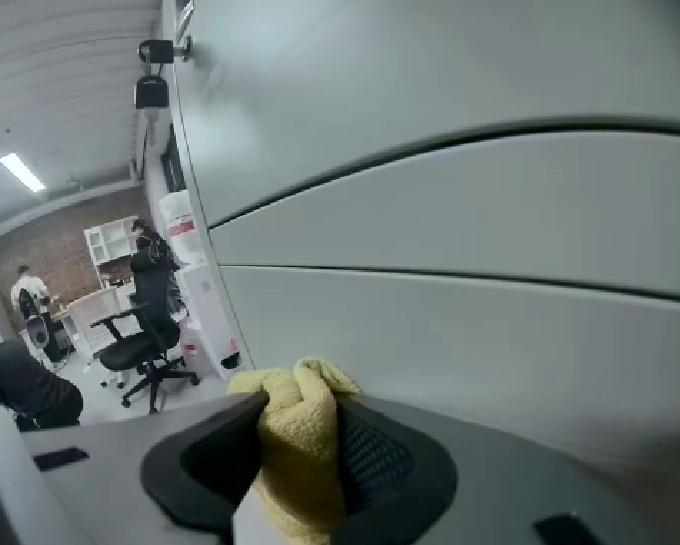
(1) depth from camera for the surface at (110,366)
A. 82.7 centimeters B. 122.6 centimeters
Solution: A. 82.7 centimeters
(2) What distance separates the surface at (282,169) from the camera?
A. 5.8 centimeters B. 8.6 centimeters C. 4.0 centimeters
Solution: B. 8.6 centimeters
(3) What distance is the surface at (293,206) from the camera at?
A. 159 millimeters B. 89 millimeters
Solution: B. 89 millimeters
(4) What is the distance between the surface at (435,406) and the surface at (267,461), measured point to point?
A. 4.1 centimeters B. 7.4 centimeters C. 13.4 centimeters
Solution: B. 7.4 centimeters
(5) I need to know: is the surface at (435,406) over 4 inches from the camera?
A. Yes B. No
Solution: B. No
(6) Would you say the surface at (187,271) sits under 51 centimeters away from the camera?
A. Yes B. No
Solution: B. No
